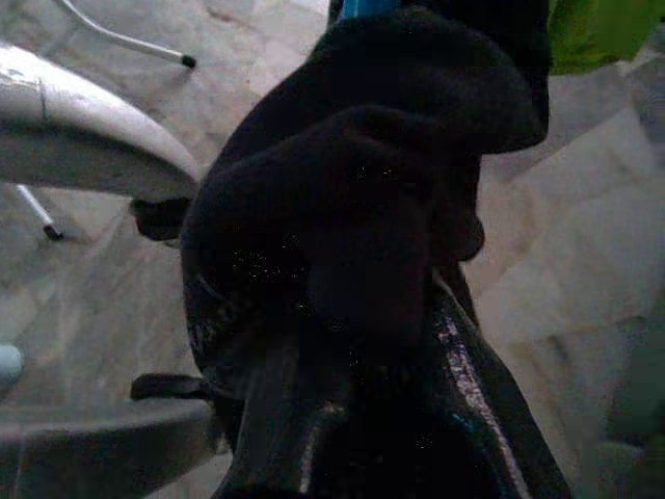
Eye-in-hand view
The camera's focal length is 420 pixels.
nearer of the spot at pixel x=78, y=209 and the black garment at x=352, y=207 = black garment at x=352, y=207
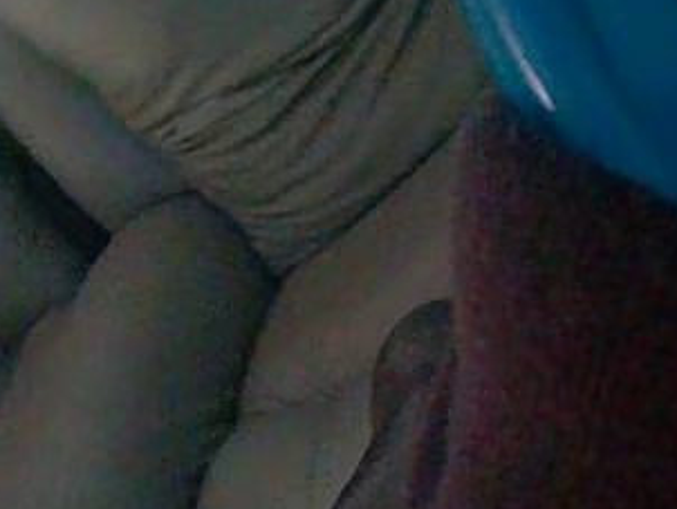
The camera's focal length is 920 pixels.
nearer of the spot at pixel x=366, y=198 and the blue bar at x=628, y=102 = blue bar at x=628, y=102
